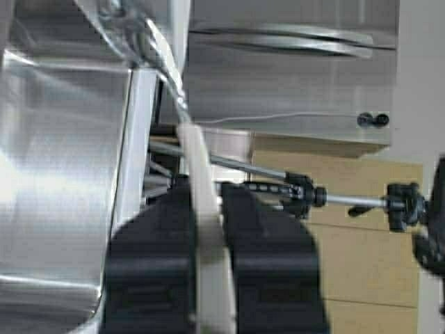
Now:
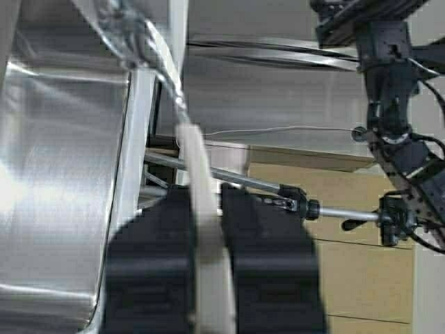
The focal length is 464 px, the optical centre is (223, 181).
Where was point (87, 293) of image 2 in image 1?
[92, 284]
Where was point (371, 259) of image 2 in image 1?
[377, 246]
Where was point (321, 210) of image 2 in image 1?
[327, 197]
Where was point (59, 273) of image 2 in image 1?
[64, 262]
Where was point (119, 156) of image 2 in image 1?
[122, 145]
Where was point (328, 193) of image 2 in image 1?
[334, 180]
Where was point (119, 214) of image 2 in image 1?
[123, 203]
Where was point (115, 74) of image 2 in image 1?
[116, 63]
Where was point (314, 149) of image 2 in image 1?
[318, 136]
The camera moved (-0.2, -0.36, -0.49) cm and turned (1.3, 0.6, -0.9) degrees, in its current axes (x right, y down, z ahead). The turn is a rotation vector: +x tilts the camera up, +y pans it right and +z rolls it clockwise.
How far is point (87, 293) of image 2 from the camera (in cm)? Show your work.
Same point in image 1: (92, 284)
Lens distortion: small
With the camera's turn undone = (92, 284) rotated by (-1.3, -0.6, 0.9) degrees = (84, 293)
Parallax in x = 84 - 87 = -3 px, too small to triangulate
Depth by eye ≈ 62.9 cm
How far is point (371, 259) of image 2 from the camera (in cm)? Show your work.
Same point in image 1: (377, 246)
Lens distortion: small
With the camera's turn undone = (377, 246) rotated by (-1.3, -0.6, 0.9) degrees = (371, 259)
Parallax in x = 371 - 371 = 0 px, too small to triangulate
Depth by eye ≈ 212.4 cm
